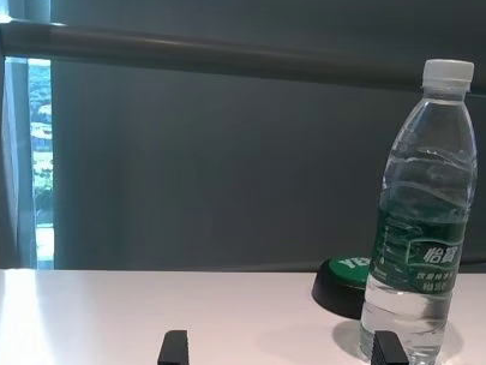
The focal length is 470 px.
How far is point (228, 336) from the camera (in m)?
0.382
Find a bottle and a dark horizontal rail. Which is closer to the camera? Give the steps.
Bottle: pixel (430, 175), depth ≈ 30.1 cm
Dark horizontal rail: pixel (22, 37), depth ≈ 57.1 cm
Comparison: 30.1 < 57.1
Closer to the camera: bottle
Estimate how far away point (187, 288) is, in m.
0.458
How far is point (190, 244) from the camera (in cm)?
101.5
